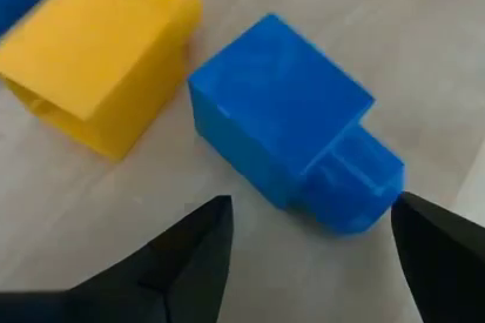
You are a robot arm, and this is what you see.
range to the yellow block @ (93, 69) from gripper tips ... 0.067 m.
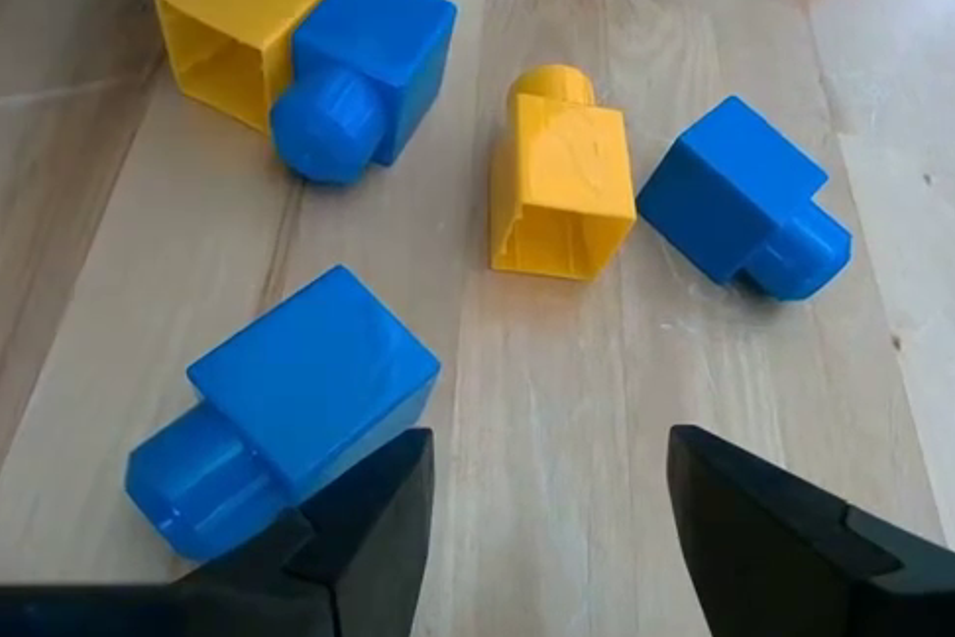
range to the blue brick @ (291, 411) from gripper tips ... 0.048 m.
